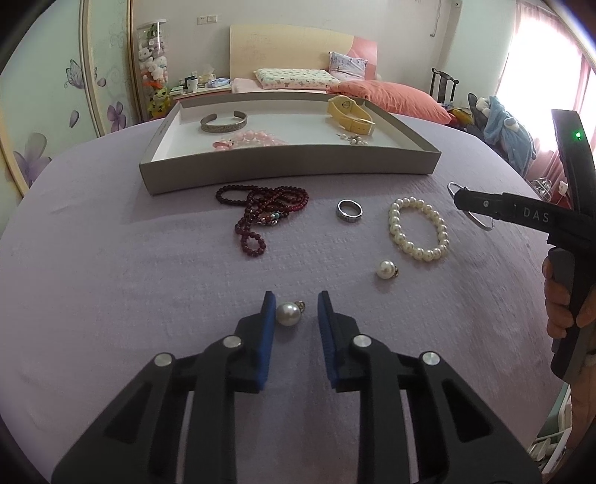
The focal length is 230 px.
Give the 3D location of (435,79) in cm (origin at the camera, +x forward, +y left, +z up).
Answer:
(174.5, -158.2, 187.0)

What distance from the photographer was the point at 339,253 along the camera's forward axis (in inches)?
6.23

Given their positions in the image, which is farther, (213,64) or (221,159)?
(213,64)

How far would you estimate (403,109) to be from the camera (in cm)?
103.9

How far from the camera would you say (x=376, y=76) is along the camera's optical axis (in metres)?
1.893

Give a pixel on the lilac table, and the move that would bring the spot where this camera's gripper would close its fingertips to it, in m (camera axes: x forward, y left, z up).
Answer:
(112,261), offset (0.001, 0.140, 0.021)

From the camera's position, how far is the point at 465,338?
12.1 centimetres

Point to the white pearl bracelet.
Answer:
(419, 229)

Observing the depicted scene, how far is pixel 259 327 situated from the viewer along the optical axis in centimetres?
7.9

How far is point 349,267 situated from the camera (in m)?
0.151

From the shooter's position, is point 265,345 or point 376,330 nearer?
point 265,345

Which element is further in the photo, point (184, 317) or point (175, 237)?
point (175, 237)

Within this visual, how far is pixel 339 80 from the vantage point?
1547mm

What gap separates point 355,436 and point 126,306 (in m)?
0.155

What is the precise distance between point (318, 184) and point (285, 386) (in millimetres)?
167

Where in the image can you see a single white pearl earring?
(288, 314)

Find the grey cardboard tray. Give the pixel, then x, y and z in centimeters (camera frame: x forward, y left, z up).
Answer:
(291, 164), at (19.5, 0.6, 7.0)

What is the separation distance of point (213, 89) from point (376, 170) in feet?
5.878

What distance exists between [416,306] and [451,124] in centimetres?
248.2

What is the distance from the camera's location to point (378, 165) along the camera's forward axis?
22.0cm

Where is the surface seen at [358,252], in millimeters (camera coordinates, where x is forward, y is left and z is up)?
(160, -44, -7)
